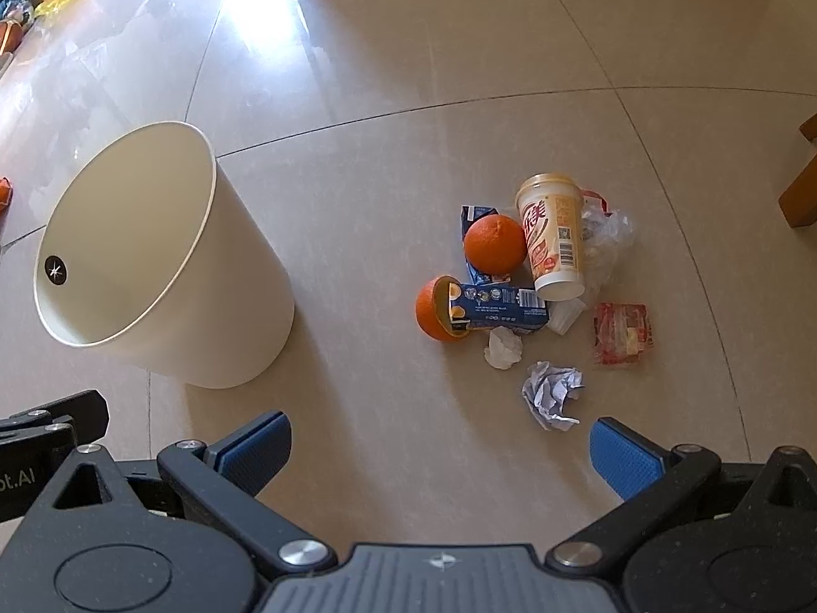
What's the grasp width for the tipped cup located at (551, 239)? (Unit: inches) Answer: about 2.4 inches
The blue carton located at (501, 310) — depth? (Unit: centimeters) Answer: about 49.9 centimeters
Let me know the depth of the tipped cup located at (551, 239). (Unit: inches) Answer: about 18.9 inches
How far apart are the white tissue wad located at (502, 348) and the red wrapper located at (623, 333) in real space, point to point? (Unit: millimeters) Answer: about 145 millimeters
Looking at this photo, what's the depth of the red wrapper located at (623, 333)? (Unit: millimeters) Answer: about 513 millimeters
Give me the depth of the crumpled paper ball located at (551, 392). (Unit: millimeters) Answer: about 496 millimeters
